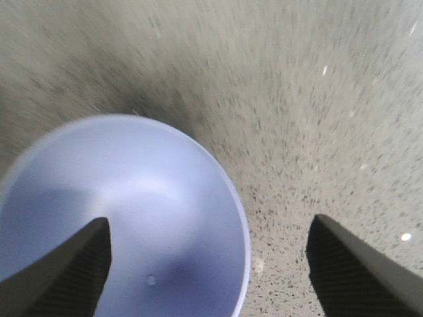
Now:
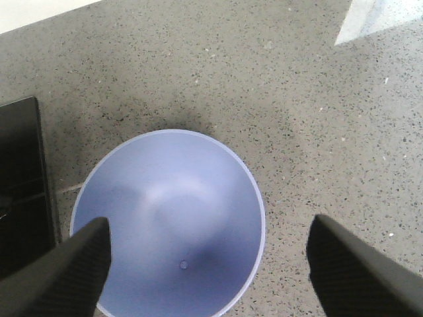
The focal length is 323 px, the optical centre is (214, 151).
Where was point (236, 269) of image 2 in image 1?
[213, 301]
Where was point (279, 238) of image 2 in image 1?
[269, 244]
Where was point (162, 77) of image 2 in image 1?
[110, 28]
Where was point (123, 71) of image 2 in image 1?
[57, 20]
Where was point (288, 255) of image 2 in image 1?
[279, 264]
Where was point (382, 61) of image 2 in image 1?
[408, 2]
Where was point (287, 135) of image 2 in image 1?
[280, 109]
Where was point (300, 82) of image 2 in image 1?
[297, 34]
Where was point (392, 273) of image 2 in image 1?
on the gripper
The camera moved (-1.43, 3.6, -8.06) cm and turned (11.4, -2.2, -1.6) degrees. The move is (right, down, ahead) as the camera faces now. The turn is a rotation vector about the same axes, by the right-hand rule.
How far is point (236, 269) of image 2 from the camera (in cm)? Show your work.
Same point in image 1: (213, 301)
Lens distortion: small
Corrected for the turn = (213, 301) rotated by (-11.4, 2.2, 1.6) degrees = (220, 389)
Parallax in y = 389 − 269 = 120 px
Pixels from centre = 389 − 151 = 238 px
Depth = (focal length × move down − pixels from centre × move ahead) ÷ parallax = (323 × 3.6 − 238 × (-8.06)) ÷ 120 = (1162.8 − (-1918.28)) ÷ 120 = 3081.08 ÷ 120 = 25.7 cm
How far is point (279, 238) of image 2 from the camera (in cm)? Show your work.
Same point in image 1: (269, 244)
Lens distortion: small
Corrected for the turn = (269, 244) rotated by (-11.4, 2.2, 1.6) degrees = (283, 322)
Parallax in y = 322 − 238 = 84 px
Pixels from centre = 322 − 151 = 171 px
Depth = (focal length × move down − pixels from centre × move ahead) ÷ parallax = (323 × 3.6 − 171 × (-8.06)) ÷ 84 = (1162.8 − (-1378.26)) ÷ 84 = 2541.06 ÷ 84 = 30.3 cm
